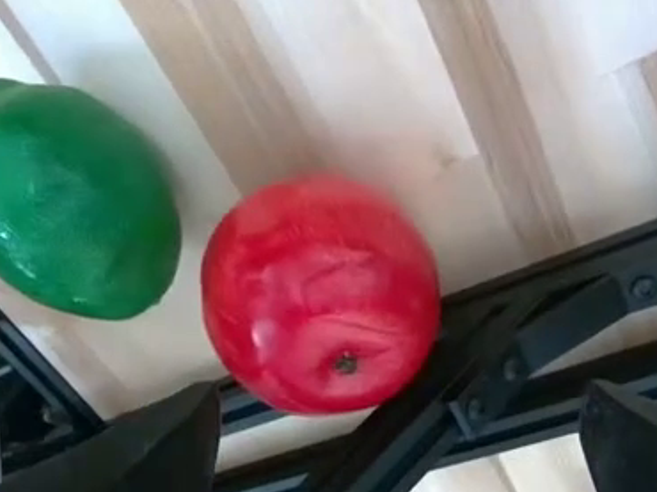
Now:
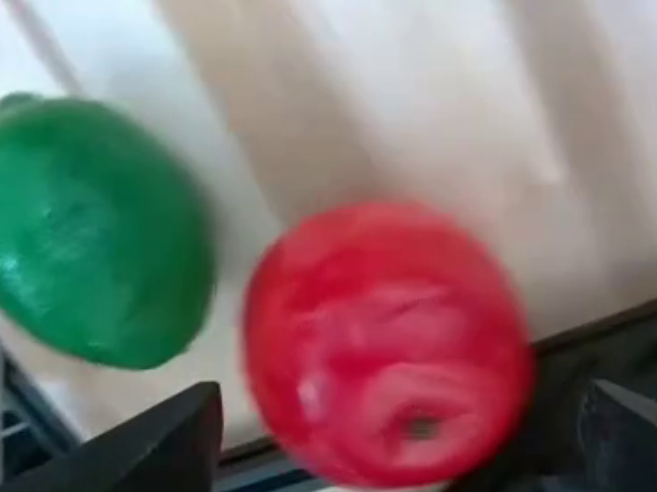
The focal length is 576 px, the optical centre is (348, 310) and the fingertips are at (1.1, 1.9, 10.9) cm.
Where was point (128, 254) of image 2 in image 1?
[105, 225]
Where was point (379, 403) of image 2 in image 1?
[315, 347]
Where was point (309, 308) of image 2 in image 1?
[257, 269]
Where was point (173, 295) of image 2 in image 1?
[144, 258]
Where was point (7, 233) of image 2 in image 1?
out of view
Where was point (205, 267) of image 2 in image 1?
[172, 232]
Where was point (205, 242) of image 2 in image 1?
[171, 211]
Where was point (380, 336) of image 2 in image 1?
[315, 292]
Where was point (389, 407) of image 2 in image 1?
[323, 349]
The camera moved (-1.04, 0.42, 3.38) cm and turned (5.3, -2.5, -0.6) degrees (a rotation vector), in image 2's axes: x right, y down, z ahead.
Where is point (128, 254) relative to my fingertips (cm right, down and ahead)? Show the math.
In image 1: (105, 225)
Lens distortion: small
With the camera's turn undone = (105, 225) rotated by (-5.3, 2.5, 0.6) degrees = (137, 278)
Disparity in y = 278 - 254 = 24 px
Pixels from centre = 278 - 310 = -32 px
Depth = (focal length * move down - pixels from centre * move ahead) / disparity = (576 * 0.42 - (-32) * 3.38) / 24 = (241.92 - (-108.16)) / 24 = 350.08 / 24 = 14.6 cm
Right of the camera = (x - centre x) * depth / focal length = (128 - 348) * 14.6 / 576 = -5.6 cm
Down from the camera = (y - centre y) * depth / focal length = (254 - 310) * 14.6 / 576 = -1.4 cm
From the fingertips = (right, down, depth) - fingertips = (-5.6, -1.4, 14.6) - (1.1, 1.9, 10.9) = (-6.7, -3.3, 3.7) cm
Would the fingertips close on that exact spot? no
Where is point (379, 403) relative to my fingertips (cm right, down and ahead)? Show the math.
In image 1: (315, 347)
Lens distortion: small
With the camera's turn undone = (315, 347) rotated by (-5.3, 2.5, 0.6) degrees = (339, 401)
Disparity in x = 339 - 379 = -40 px
Pixels from centre = 339 - 348 = -9 px
Depth = (focal length * move right - pixels from centre * move ahead) / disparity = (576 * (-1.04) - (-9) * 3.38) / (-40) = (-599.04 - (-30.42)) / (-40) = -568.62 / (-40) = 14.2 cm
Right of the camera = (x - centre x) * depth / focal length = (379 - 348) * 14.2 / 576 = 0.8 cm
Down from the camera = (y - centre y) * depth / focal length = (403 - 310) * 14.2 / 576 = 2.3 cm
From the fingertips = (right, down, depth) - fingertips = (0.8, 2.3, 14.2) - (1.1, 1.9, 10.9) = (-0.3, 0.4, 3.3) cm
Would the fingertips close on that exact spot? no
